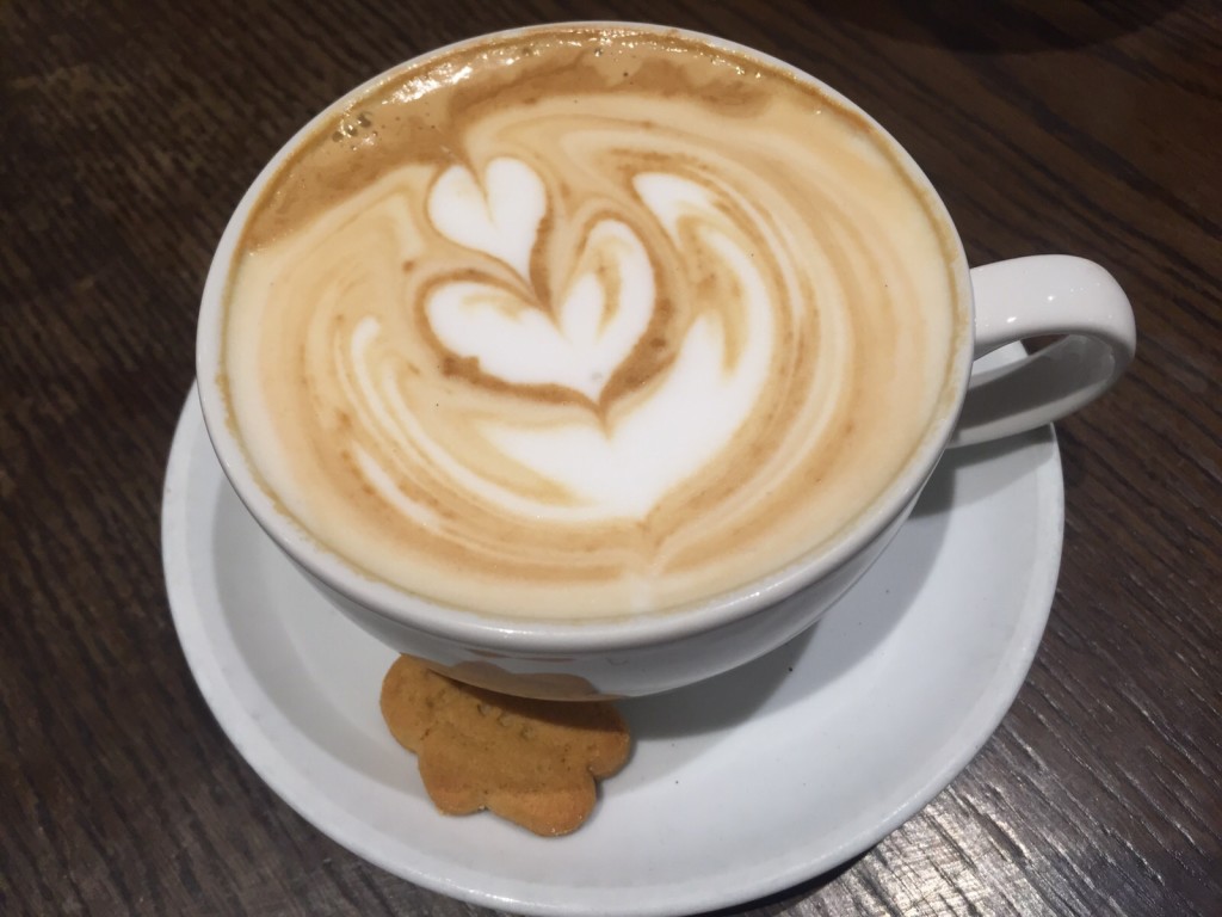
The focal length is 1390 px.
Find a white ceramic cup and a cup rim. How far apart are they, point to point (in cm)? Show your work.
White ceramic cup: pixel (769, 596), depth ≈ 19.6 cm
Cup rim: pixel (605, 625), depth ≈ 19.5 cm
Offset in the image plane ≈ 2.3 cm
Depth offset = 19.6 - 19.5 = 0.1 cm
Distance = √(offset in the image plane² + depth offset²) = √(2.3² + 0.1²) = 2.3 cm
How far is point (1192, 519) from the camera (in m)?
0.29
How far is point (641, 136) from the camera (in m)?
0.25
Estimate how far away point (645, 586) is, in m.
0.20
